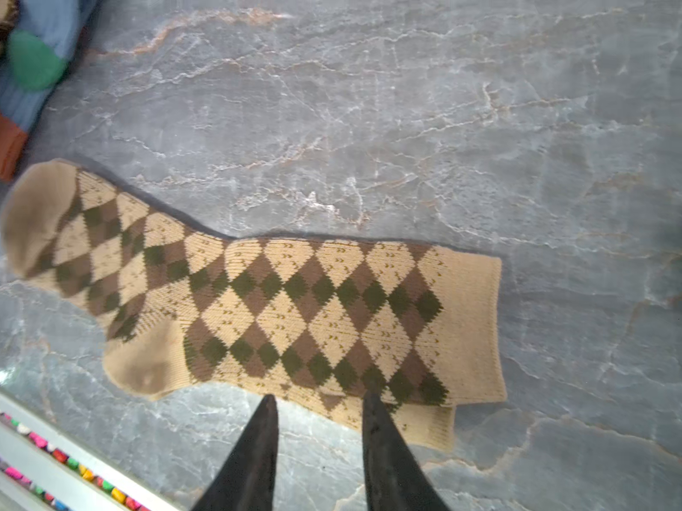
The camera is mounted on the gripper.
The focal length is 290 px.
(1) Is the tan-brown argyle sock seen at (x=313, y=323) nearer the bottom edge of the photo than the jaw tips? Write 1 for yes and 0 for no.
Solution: 0.
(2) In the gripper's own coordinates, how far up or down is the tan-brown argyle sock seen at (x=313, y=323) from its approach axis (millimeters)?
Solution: 21mm down.
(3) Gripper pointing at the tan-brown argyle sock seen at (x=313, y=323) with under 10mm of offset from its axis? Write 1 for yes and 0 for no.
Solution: 0
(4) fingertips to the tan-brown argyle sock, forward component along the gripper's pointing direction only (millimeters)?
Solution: 67mm.
